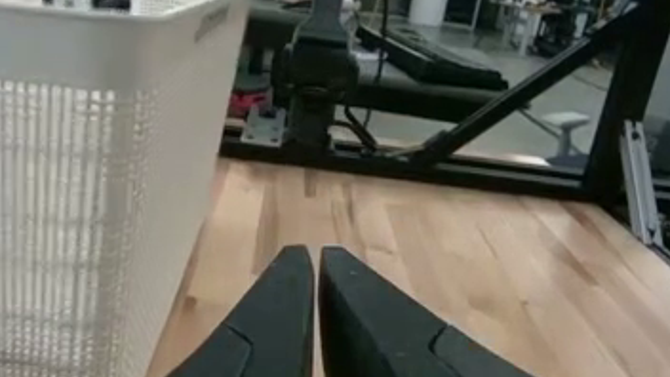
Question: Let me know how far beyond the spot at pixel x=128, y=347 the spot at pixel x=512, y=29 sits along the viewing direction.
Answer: 182.0 inches, approximately.

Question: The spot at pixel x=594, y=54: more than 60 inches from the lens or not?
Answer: no

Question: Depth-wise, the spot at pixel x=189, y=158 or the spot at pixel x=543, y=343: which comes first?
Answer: The spot at pixel x=189, y=158 is closer.

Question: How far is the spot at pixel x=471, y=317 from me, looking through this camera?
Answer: About 20.7 inches.

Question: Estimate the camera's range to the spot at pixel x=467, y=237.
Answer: About 26.8 inches from the camera.

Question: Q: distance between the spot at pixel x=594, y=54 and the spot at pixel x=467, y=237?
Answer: ~12.5 inches

